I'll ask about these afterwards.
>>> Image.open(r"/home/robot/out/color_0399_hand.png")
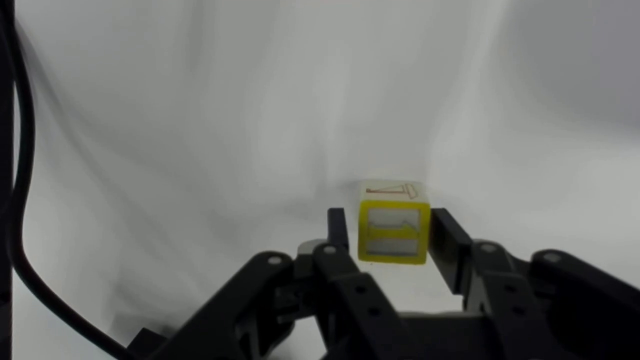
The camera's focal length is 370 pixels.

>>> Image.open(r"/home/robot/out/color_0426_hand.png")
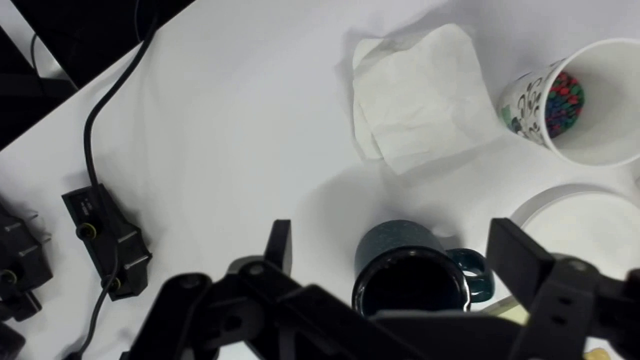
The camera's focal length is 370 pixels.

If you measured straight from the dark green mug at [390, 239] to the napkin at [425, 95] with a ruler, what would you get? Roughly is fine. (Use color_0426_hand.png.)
0.15 metres
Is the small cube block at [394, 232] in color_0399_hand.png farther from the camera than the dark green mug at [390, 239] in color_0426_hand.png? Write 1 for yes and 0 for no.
0
